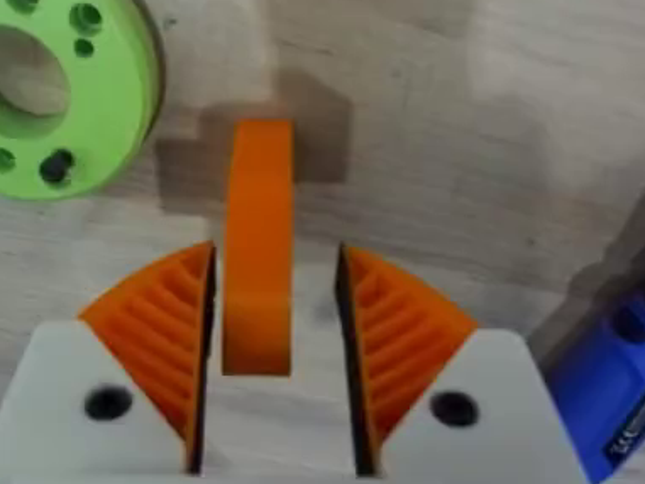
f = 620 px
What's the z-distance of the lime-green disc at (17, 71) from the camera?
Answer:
21.5 cm.
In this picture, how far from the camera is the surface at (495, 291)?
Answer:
29.5 cm.
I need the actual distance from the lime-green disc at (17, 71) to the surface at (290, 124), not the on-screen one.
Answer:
10.0 cm.
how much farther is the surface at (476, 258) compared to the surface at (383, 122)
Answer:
4.0 cm.
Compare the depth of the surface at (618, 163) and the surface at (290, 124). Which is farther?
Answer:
The surface at (618, 163).
